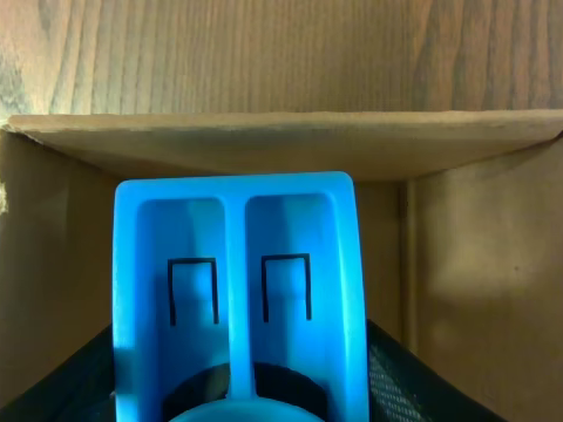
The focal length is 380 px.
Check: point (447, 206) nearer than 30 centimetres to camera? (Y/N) Y
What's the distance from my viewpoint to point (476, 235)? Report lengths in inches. That's 5.3 inches.
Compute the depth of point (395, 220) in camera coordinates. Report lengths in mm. The depth is 191 millimetres.
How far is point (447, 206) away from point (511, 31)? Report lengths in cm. It comes to 11.5 centimetres.
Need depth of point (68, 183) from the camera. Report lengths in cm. 10.4 centimetres.
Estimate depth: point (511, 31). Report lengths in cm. It's about 20.3 centimetres away.
